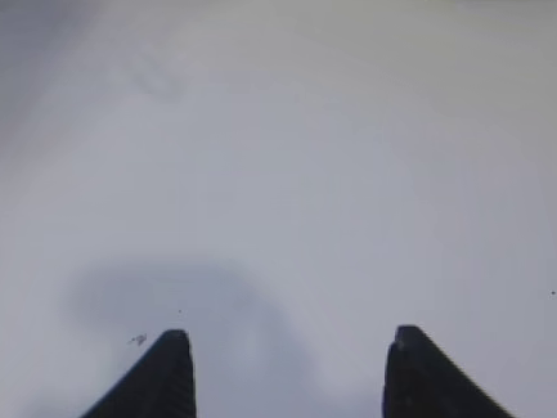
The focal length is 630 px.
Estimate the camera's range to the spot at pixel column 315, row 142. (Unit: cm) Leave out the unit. 38.1
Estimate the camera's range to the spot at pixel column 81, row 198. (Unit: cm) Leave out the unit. 35.1
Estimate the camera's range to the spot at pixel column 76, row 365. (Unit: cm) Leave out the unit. 30.9
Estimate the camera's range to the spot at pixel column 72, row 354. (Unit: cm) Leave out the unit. 31.1
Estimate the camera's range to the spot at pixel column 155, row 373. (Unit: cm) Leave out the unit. 9.8
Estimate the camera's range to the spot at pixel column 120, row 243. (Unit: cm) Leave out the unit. 34.0
